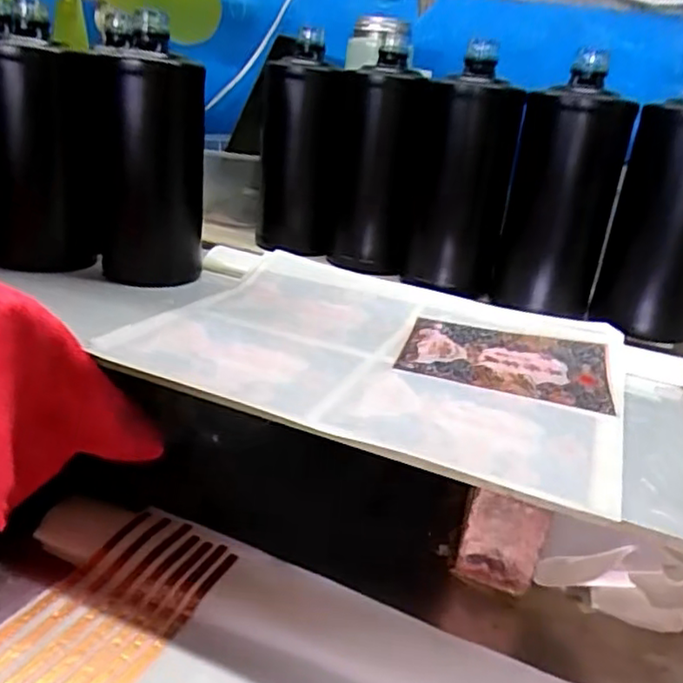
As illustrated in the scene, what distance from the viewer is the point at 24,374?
0.382 metres

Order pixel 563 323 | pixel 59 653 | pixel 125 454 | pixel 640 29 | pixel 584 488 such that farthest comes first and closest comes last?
1. pixel 640 29
2. pixel 563 323
3. pixel 125 454
4. pixel 59 653
5. pixel 584 488

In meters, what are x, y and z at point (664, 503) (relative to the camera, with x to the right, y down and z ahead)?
(0.153, 0.077, 0.307)

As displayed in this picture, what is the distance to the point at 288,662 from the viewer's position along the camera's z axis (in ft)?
1.151

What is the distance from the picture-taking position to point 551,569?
42.6 cm

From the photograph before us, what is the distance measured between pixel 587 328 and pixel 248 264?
0.285 meters

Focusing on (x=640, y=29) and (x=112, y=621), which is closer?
(x=112, y=621)

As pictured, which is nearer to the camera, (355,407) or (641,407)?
(355,407)

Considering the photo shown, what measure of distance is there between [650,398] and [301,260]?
0.986 ft

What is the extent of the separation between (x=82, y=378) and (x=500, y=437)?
24.6 cm

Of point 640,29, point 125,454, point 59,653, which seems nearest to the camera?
point 59,653

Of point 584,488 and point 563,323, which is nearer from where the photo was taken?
point 584,488

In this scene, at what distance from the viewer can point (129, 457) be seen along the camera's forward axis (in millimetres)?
405

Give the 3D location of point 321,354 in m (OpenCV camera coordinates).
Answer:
(-0.013, 0.008, 0.420)

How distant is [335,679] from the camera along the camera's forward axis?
13.56 inches

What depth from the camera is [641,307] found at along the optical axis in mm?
487

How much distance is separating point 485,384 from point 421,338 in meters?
0.071

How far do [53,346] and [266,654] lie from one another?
215 mm

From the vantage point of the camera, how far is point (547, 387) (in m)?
0.410

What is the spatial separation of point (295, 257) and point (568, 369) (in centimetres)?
25.5

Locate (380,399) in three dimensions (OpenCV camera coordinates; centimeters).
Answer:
(2.2, 3.3, 37.0)

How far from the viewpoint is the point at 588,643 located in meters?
0.397

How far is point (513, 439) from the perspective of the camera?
0.342 metres
